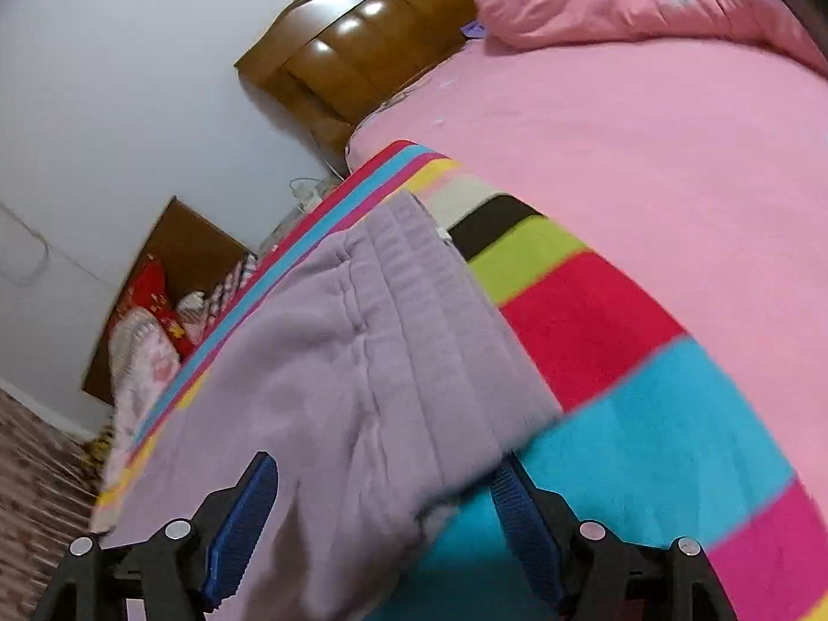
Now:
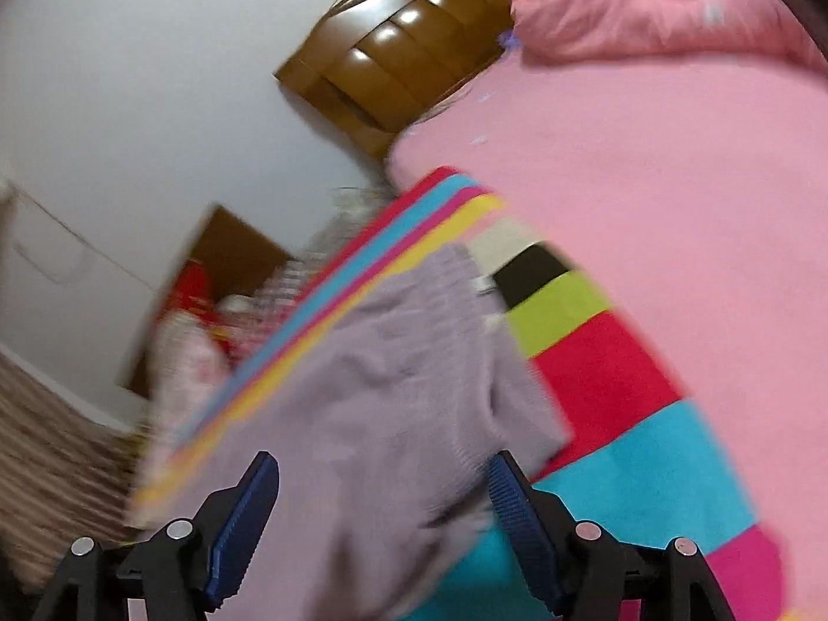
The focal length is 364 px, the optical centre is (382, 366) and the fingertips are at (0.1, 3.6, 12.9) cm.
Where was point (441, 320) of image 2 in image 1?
[396, 269]
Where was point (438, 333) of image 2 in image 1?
[394, 283]
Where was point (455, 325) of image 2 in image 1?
[414, 272]
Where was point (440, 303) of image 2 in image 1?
[395, 253]
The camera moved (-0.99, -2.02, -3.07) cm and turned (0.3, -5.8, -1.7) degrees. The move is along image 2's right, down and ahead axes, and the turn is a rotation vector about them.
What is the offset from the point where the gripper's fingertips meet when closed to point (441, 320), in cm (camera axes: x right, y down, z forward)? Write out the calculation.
Same point in image 1: (396, 269)
Lens distortion: small
Corrected for the turn = (396, 269) rotated by (-0.3, 5.8, 1.7) degrees = (436, 271)
Disparity in y = 271 - 320 = -49 px
Pixels from centre = 271 - 366 = -95 px
Depth = (focal length * move down - pixels from centre * move ahead) / disparity = (364 * (-2.02) - (-95) * (-3.07)) / (-49) = (-735.28 - 291.65) / (-49) = -1026.93 / (-49) = 21.0 cm
Right of the camera = (x - centre x) * depth / focal length = (441 - 382) * 21.0 / 364 = 3.4 cm
Down from the camera = (y - centre y) * depth / focal length = (320 - 366) * 21.0 / 364 = -2.7 cm
Offset = (right, down, depth) - fingertips = (3.4, -2.7, 21.0) - (0.1, 3.6, 12.9) = (3.3, -6.3, 8.1) cm
Would closing now pinch that exact spot? no
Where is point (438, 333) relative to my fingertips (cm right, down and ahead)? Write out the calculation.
Same point in image 1: (394, 283)
Lens distortion: small
Corrected for the turn = (394, 283) rotated by (-0.3, 5.8, 1.7) degrees = (434, 285)
Disparity in y = 285 - 333 = -48 px
Pixels from centre = 285 - 366 = -81 px
Depth = (focal length * move down - pixels from centre * move ahead) / disparity = (364 * (-2.02) - (-81) * (-3.07)) / (-48) = (-735.28 - 248.67) / (-48) = -983.95 / (-48) = 20.5 cm
Right of the camera = (x - centre x) * depth / focal length = (438 - 382) * 20.5 / 364 = 3.2 cm
Down from the camera = (y - centre y) * depth / focal length = (333 - 366) * 20.5 / 364 = -1.9 cm
Offset = (right, down, depth) - fingertips = (3.2, -1.9, 20.5) - (0.1, 3.6, 12.9) = (3.1, -5.5, 7.6) cm
Would closing now pinch that exact spot? no
